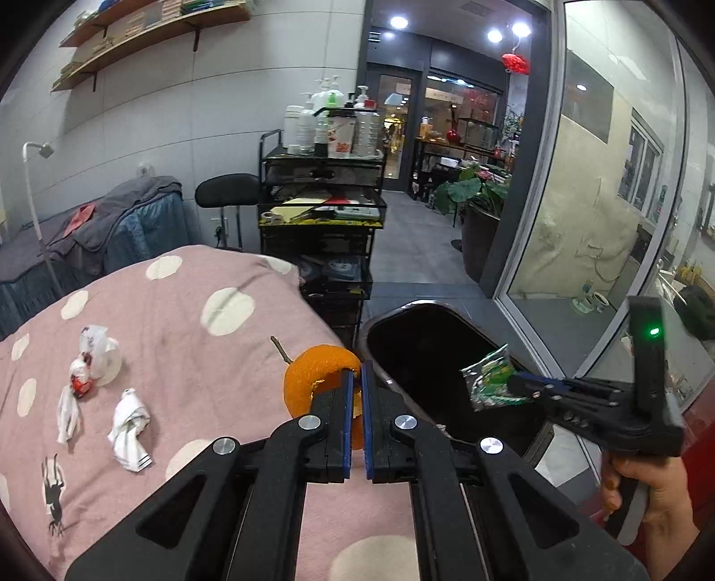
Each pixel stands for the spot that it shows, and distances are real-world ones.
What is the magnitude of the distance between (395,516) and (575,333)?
1825 millimetres

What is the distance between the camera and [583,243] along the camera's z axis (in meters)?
1.435

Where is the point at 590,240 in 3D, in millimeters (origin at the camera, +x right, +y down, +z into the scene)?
(1680, -434, 1423)

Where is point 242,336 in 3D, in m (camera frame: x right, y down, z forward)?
(-0.126, 0.039, 0.276)

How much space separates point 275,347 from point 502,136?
5.010 meters

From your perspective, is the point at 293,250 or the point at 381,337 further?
the point at 293,250

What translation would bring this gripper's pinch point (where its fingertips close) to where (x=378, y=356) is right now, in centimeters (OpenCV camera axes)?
(3.3, 5.8, 31.6)

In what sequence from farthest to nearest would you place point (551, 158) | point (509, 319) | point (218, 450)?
point (509, 319) > point (551, 158) > point (218, 450)

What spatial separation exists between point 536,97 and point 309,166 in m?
1.337

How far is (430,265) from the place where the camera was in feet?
7.255

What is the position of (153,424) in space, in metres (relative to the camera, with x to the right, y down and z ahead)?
(-0.217, 0.132, 0.208)

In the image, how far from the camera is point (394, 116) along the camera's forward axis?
3495 millimetres

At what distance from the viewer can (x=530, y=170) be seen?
3.782 ft

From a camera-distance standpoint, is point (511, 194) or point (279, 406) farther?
point (511, 194)

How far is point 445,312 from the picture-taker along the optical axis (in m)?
0.456

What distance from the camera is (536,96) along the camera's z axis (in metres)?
0.933

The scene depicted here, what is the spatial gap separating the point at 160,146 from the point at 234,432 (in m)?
1.352

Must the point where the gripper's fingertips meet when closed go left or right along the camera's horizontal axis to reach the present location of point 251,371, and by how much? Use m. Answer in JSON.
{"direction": "left", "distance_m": 0.106}

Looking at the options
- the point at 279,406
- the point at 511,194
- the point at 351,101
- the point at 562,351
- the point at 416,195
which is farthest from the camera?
the point at 416,195

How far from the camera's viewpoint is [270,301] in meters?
0.325

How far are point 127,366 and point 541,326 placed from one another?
70.03 inches

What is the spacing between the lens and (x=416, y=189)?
12.762 feet

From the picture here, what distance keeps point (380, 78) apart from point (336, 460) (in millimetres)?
4527

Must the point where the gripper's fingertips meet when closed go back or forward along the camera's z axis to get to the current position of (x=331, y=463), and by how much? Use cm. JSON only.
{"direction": "back", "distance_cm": 6.6}

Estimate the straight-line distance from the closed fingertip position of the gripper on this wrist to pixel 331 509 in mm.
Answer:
110

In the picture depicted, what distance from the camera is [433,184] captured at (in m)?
3.651

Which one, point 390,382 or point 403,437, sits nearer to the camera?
point 403,437
